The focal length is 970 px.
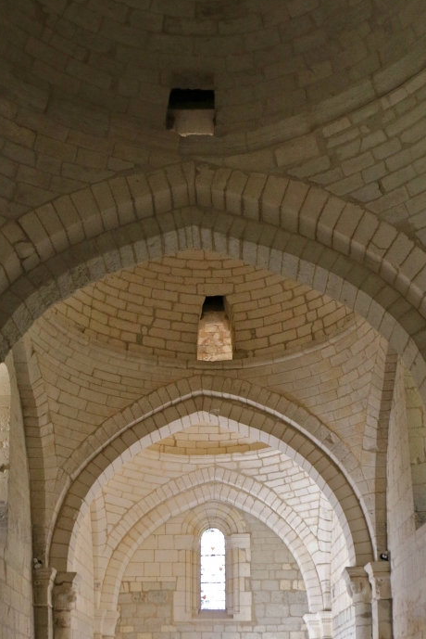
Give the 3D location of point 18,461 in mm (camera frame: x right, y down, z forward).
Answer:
(-2427, 1773, 12110)

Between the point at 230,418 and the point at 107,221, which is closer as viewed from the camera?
the point at 107,221

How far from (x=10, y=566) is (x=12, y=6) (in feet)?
20.4

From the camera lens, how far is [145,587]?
1883 cm

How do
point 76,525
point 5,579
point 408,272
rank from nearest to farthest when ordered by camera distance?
point 408,272 → point 5,579 → point 76,525

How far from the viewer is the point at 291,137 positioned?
365 inches

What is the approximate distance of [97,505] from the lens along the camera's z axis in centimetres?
1764

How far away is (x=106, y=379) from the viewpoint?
1346 centimetres

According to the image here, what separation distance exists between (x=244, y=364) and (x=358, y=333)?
1810 millimetres

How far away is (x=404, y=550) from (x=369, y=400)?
2.07 meters

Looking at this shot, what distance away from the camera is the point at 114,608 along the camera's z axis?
59.6 feet

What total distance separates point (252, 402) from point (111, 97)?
18.3 feet

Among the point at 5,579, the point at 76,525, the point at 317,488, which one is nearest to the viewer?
the point at 5,579

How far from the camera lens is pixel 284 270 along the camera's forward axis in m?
9.46

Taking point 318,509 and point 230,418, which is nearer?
point 230,418

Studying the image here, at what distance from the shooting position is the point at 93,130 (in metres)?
9.28

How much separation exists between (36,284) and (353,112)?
10.9 ft

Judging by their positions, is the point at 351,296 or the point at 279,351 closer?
the point at 351,296

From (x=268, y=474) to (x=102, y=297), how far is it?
5780mm

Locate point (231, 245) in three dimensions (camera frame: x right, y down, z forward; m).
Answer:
(0.18, -0.72, 9.46)

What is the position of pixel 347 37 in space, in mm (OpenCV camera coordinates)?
(1287, -2689, 9311)

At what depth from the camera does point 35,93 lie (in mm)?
9080

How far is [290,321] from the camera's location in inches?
550
